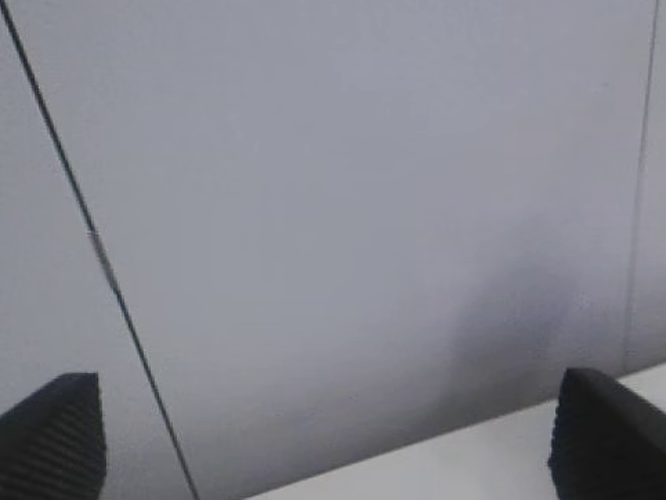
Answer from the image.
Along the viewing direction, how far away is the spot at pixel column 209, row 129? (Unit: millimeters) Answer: Around 420 millimeters.
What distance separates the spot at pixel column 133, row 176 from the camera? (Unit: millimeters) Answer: I'd estimate 420 millimeters.
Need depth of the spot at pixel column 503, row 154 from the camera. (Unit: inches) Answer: About 19.5 inches from the camera.
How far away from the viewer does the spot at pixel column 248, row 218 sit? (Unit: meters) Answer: Looks like 0.458 meters.
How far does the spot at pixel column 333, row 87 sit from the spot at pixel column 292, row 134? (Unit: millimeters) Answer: That's roughly 38 millimeters.
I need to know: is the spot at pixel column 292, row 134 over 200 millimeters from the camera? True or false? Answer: True.
